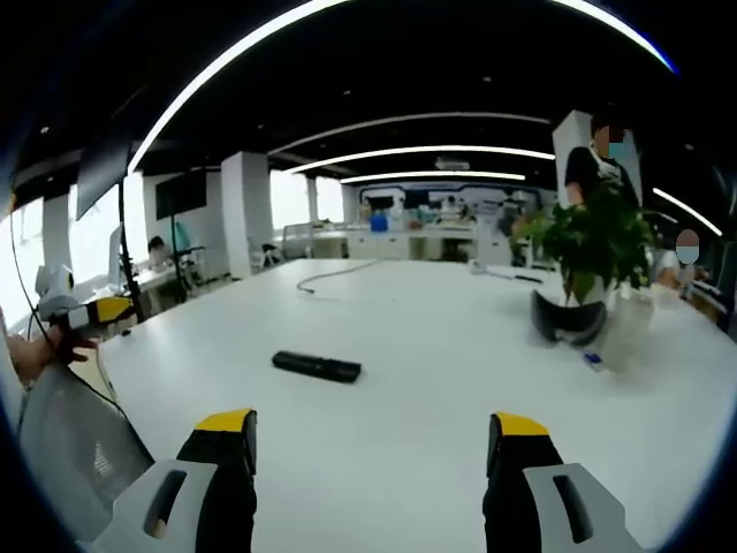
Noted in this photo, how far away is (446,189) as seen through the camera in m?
4.48

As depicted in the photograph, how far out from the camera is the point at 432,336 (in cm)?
44.4

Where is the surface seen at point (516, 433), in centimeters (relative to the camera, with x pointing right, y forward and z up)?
(6.2, 7.7, -5.8)

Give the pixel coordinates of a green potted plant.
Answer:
(593,248)

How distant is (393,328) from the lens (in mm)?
487

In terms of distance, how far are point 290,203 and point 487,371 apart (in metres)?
4.92

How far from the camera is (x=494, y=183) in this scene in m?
4.22

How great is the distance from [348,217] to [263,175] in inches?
80.94

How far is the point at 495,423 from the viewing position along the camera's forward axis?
8.9cm

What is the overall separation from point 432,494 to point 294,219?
5.01 metres

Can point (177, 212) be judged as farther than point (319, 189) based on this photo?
No

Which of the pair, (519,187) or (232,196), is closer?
(232,196)

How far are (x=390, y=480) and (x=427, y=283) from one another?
0.66 metres

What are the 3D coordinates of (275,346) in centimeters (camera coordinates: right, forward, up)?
(-17.9, 43.5, -9.5)

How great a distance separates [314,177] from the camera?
4.71m

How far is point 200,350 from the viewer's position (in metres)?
0.41

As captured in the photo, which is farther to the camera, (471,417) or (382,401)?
(382,401)

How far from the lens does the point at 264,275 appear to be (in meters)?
1.03
